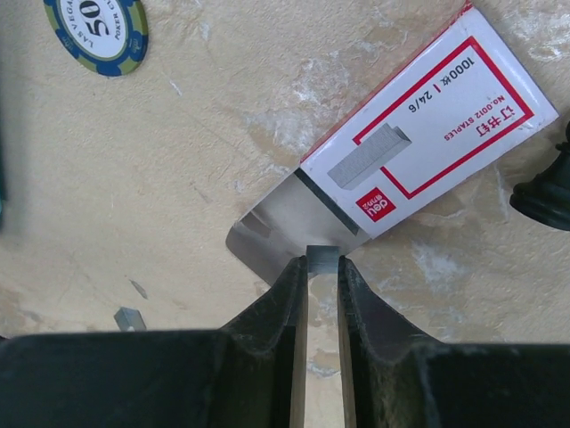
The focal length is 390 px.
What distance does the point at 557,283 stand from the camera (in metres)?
0.13

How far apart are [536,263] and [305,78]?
106mm

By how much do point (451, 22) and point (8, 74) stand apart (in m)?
0.18

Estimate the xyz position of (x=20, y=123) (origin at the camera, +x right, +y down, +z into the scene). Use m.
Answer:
(-0.121, -0.041, 0.191)

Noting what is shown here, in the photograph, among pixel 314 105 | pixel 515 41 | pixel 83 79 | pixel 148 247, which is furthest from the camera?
pixel 148 247

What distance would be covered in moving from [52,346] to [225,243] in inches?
5.12

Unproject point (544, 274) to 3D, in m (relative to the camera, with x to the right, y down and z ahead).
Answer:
(0.096, 0.022, 0.133)

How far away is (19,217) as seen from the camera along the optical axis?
0.23m

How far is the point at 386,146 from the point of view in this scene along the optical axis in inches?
4.53

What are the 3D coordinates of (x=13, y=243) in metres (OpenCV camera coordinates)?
(-0.164, 0.018, 0.252)

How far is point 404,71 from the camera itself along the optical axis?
0.10m

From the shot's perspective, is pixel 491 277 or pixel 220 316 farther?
pixel 220 316

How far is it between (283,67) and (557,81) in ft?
0.27

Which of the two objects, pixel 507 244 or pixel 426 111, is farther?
pixel 507 244

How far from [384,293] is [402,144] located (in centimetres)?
7.8

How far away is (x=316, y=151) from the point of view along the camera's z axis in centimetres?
12.5

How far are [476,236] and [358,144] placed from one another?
5.9cm

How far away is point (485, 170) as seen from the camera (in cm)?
12.2

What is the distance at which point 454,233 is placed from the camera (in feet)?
0.45

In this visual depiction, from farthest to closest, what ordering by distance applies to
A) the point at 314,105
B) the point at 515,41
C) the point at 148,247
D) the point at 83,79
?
the point at 148,247 → the point at 83,79 → the point at 314,105 → the point at 515,41

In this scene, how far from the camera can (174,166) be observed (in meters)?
0.17

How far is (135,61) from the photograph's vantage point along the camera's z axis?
0.15 metres
